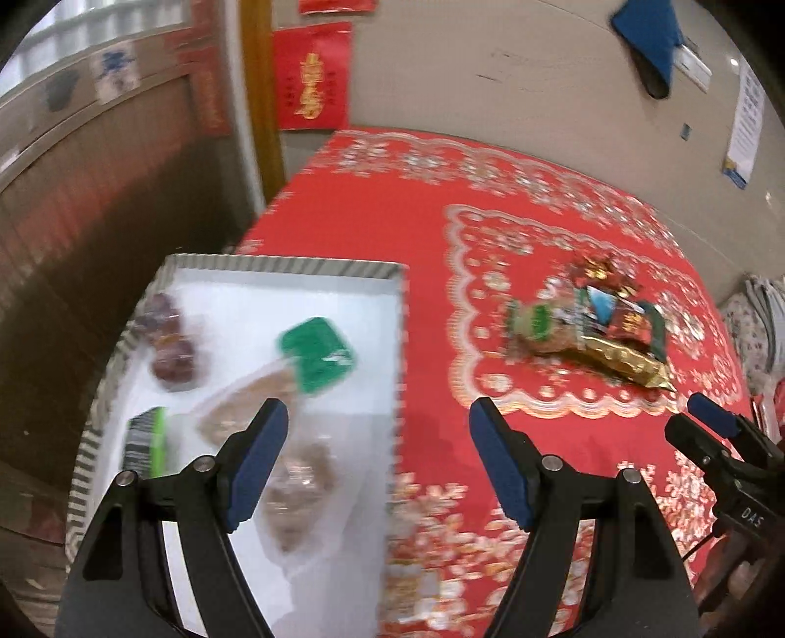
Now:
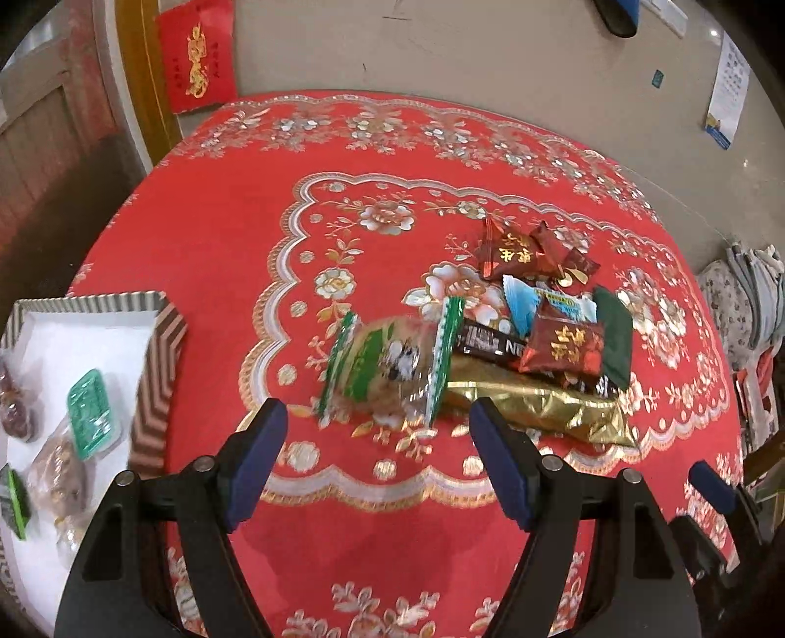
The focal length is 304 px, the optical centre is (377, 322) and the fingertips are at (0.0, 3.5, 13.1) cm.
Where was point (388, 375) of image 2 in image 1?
[559, 323]
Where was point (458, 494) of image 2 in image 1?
[587, 410]
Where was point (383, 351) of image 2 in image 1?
[550, 313]
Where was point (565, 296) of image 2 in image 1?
[626, 301]
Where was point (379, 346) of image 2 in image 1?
[548, 311]
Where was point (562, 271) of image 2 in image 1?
[621, 287]
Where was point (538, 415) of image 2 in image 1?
[620, 360]
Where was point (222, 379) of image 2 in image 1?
[433, 332]
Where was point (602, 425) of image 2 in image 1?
[654, 374]
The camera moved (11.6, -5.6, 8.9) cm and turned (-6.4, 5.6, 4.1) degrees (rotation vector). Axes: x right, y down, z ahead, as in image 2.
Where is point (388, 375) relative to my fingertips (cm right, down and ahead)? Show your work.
Same point in image 1: (559, 323)
Lens distortion: too large to triangulate
Estimated depth ≈ 13.0 cm
Right of the camera = (x − centre x) × depth / focal length = (388 − 377) × 13.0 / 304 = 0.5 cm
Down from the camera = (y − centre y) × depth / focal length = (375 − 322) × 13.0 / 304 = 2.3 cm
Offset = (right, down, depth) − fingertips = (0.5, 2.3, 13.0) − (0.0, 3.5, 13.1) = (0.5, -1.2, -0.1) cm
Between the fingers? maybe
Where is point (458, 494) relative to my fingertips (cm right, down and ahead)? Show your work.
Same point in image 1: (587, 410)
Lens distortion: large, but it has little effect on this depth
With the camera's turn undone = (587, 410) rotated by (6.4, -5.6, -4.1) degrees = (546, 357)
Disparity in y = 357 − 494 = -137 px
Pixels from centre = 357 − 322 = 35 px
Depth = (focal length × move down − pixels from centre × move ahead) / disparity = (304 × (-5.6) − 35 × 8.9) / (-137) = (-1702.4 − 311.5) / (-137) = -2013.9 / (-137) = 14.7 cm
Right of the camera ≈ 4.6 cm
Down from the camera ≈ 9.7 cm
Offset = (right, down, depth) − fingertips = (4.6, 9.7, 14.7) − (0.0, 3.5, 13.1) = (4.6, 6.2, 1.6) cm
Between the fingers? no
